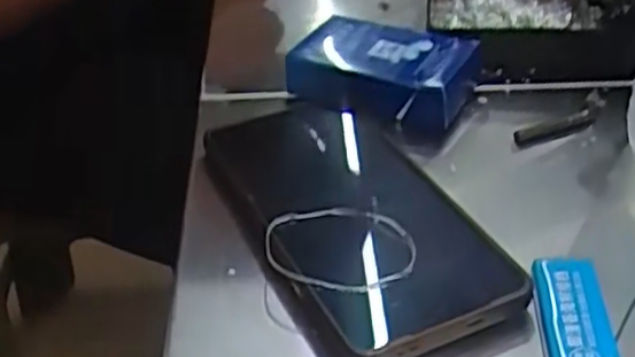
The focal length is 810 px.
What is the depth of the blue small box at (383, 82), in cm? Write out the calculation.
Endpoints: (285, 58), (473, 91)
Real span ≈ 9.9 cm
Apparent span = √((473 - 285)² + (91 - 58)²) = 191 px
Distance from the camera = focal length · real span / apparent span = 810 · 9.9 / 191 = 42.0 cm
